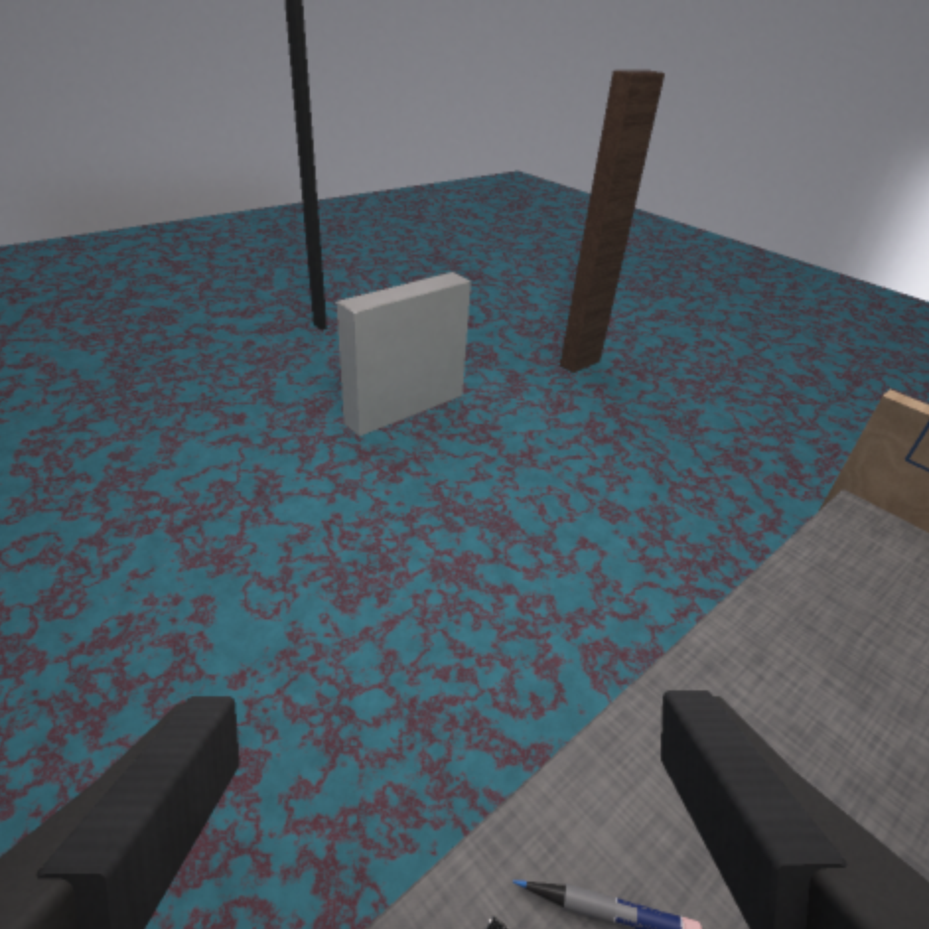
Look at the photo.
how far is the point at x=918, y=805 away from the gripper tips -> 44.5 cm
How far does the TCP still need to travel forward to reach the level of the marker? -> 19.1 cm
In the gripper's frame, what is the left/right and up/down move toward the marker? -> Right 8.7 cm, down 21.7 cm
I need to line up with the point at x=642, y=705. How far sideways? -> Right 13.1 cm
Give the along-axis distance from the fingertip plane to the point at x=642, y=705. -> 31.1 cm
